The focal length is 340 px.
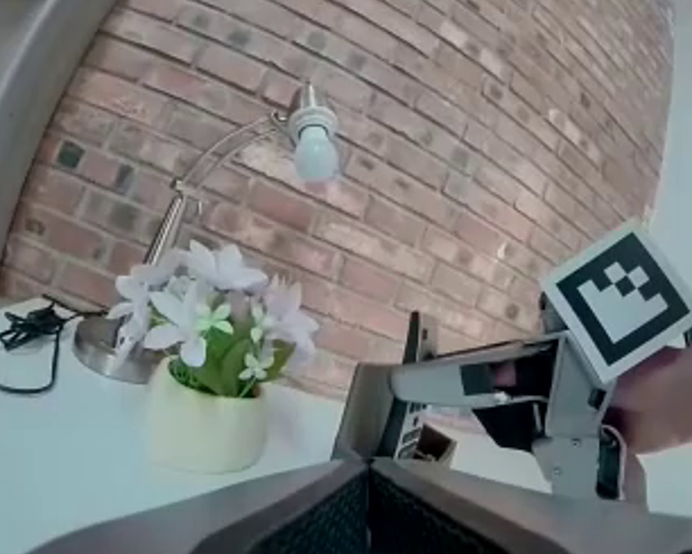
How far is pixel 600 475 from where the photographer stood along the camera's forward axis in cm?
14.8

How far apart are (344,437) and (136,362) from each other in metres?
0.29

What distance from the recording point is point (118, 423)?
28.9 cm

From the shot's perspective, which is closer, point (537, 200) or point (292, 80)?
point (292, 80)

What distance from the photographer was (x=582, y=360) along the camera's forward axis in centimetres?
14.5

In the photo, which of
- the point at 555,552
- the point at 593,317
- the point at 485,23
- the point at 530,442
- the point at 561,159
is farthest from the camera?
the point at 561,159

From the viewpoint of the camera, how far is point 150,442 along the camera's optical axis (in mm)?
264

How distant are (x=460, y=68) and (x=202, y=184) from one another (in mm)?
540

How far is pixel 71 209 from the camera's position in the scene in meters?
0.47

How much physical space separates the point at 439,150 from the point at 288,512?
0.66m

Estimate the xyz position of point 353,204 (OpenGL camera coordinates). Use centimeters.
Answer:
(1.3, 12.6, -58.8)

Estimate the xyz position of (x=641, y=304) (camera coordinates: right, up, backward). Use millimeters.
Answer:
(142, -11, -132)

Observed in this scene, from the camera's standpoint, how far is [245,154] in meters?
0.53

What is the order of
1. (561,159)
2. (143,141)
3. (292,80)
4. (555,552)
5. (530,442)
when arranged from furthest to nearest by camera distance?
(561,159)
(292,80)
(143,141)
(530,442)
(555,552)

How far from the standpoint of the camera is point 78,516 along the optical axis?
167mm

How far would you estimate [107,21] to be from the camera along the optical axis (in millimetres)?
440

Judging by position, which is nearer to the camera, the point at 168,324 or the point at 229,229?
the point at 168,324

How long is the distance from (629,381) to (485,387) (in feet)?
0.26

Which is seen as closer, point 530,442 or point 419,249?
point 530,442

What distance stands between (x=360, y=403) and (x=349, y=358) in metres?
0.38

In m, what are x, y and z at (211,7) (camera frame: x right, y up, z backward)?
(-0.232, 0.460, -0.485)

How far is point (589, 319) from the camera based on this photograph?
0.14 m

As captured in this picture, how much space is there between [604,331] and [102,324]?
1.695 feet
